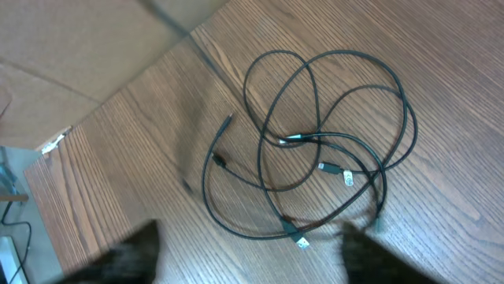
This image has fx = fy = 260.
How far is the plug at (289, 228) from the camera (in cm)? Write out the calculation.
Physical size ≈ 4.8 cm
Endpoints: (281, 218), (306, 247)
Size in the image = sqrt((306 - 281)^2 + (247 - 218)^2) = 38 px
Depth = focal length * physical size / size in the image = 260 * 4.8 / 38 = 32.8 cm
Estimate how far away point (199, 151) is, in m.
0.40
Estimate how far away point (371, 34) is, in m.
0.37
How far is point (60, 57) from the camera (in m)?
0.35
